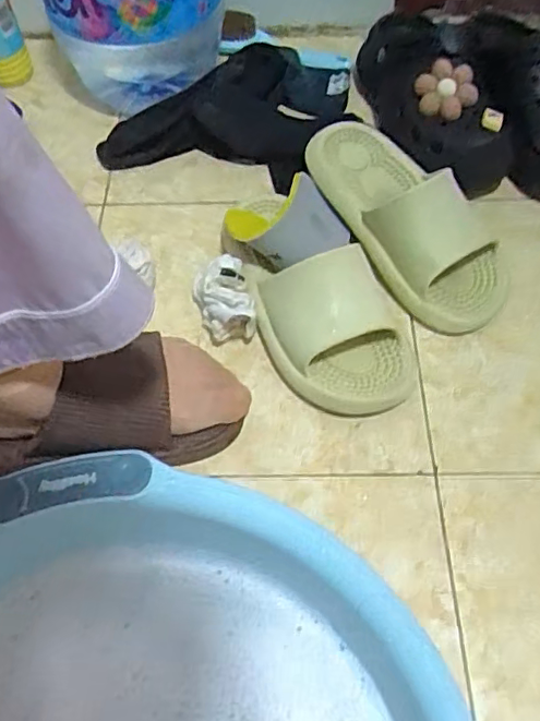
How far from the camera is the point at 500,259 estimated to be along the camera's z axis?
0.581 m

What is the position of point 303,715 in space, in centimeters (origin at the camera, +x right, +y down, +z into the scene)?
(1.9, 19.5, 33.9)

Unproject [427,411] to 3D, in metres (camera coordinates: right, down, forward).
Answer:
(0.130, 0.043, 0.512)

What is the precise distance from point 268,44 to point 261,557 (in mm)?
648

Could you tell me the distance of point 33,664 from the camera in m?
0.364

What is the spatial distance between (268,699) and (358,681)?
0.051m

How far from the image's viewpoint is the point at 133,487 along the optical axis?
0.350m

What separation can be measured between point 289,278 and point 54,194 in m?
0.243

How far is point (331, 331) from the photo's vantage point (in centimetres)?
48.9

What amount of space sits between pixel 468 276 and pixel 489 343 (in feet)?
0.210

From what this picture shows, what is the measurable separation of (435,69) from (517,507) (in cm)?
41.3

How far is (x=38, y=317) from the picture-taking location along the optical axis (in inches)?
13.33

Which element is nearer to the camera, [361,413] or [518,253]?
[361,413]

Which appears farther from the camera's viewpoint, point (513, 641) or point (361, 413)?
point (361, 413)

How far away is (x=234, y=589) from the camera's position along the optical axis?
0.384m

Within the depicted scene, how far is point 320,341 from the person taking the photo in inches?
19.52

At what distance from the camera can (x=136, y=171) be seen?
689 millimetres

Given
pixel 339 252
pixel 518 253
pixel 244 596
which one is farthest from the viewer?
pixel 518 253

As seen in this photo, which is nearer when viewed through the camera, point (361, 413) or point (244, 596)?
point (244, 596)

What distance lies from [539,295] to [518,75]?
208 millimetres

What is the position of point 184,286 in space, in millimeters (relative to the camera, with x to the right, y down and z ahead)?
(-84, -73, 609)

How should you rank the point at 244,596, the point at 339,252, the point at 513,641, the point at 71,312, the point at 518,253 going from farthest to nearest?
the point at 518,253 > the point at 339,252 > the point at 513,641 > the point at 244,596 > the point at 71,312

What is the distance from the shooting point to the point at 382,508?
47.7 centimetres
